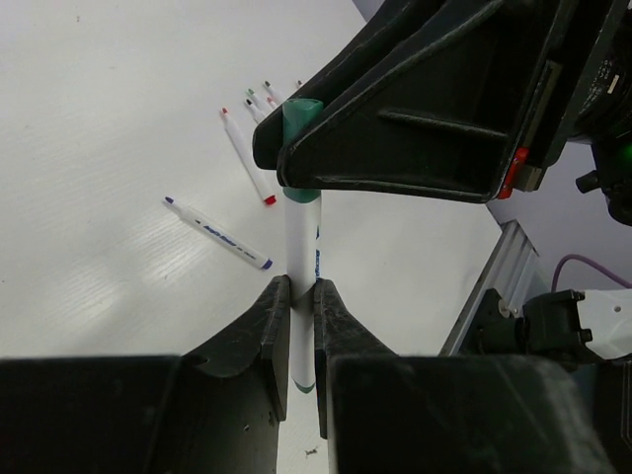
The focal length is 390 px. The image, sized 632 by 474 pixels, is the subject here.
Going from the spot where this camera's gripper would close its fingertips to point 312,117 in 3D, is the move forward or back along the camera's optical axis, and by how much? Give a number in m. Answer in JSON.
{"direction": "back", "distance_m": 0.035}

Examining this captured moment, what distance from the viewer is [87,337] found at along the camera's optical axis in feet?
0.875

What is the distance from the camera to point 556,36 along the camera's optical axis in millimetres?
122

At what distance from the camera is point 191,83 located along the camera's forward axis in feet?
1.275

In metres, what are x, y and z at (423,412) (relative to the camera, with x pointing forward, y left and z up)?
(0.031, -0.008, -0.014)

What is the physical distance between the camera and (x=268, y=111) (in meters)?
0.431

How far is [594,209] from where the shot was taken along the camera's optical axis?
25.28 inches

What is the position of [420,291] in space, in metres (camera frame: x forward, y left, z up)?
(0.499, -0.131, -0.063)

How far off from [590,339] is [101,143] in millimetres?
508

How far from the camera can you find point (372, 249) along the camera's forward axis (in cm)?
46.9

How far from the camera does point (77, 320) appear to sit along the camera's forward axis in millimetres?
267

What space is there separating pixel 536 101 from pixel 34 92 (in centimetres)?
34.6

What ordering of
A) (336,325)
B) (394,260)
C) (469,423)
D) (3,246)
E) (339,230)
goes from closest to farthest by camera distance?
(469,423)
(336,325)
(3,246)
(339,230)
(394,260)

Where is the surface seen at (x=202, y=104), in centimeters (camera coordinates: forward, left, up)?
(38.9, 11.7, 14.0)

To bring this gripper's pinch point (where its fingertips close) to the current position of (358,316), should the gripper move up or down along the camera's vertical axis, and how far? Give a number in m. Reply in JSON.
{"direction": "down", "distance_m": 0.064}

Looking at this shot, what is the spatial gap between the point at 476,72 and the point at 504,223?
669 millimetres

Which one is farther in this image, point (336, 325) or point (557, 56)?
point (557, 56)

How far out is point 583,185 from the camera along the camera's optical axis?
0.707 ft

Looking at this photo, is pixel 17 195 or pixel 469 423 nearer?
pixel 469 423

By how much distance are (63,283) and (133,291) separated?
0.152ft

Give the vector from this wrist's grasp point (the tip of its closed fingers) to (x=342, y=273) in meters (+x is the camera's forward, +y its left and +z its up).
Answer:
(0.278, -0.032, -0.017)

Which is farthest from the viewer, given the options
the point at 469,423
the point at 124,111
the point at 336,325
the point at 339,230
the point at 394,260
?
the point at 394,260

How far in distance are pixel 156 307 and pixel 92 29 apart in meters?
0.257

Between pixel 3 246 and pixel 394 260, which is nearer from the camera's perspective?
pixel 3 246

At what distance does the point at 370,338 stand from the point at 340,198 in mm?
384

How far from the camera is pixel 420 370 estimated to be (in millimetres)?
33

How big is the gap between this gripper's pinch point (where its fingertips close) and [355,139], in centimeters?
5.9
